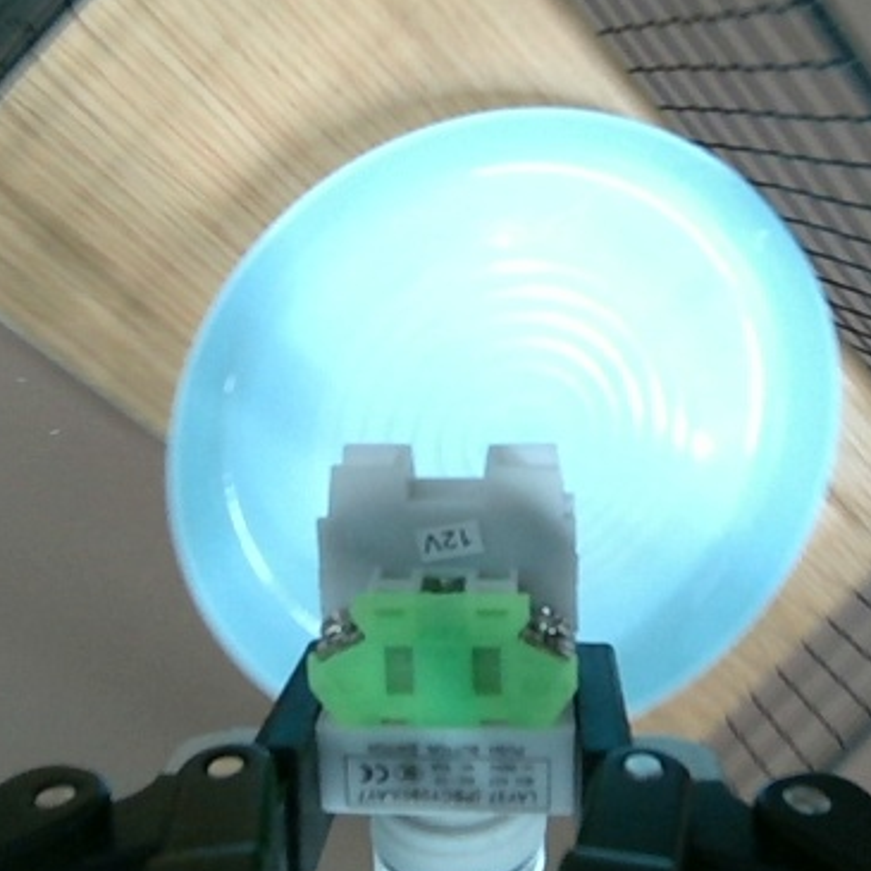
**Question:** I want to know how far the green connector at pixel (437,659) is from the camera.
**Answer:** 13.0 centimetres.

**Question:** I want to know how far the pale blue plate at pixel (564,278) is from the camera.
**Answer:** 24.5 centimetres.

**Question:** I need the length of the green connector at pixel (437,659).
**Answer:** 3.8 centimetres.

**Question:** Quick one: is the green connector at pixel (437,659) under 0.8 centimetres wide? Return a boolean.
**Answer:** False

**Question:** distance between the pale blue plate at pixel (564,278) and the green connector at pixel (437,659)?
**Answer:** 13.4 centimetres.

